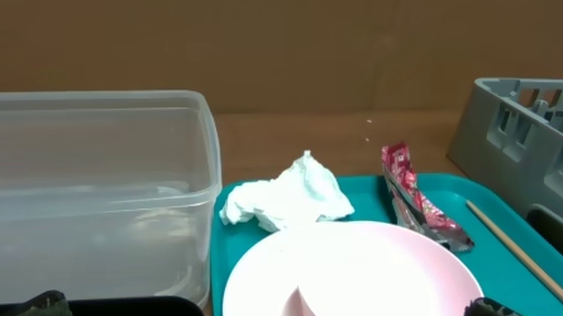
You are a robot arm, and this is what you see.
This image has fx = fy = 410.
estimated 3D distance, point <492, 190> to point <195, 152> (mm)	330
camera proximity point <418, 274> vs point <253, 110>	point <418, 274>
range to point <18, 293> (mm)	246
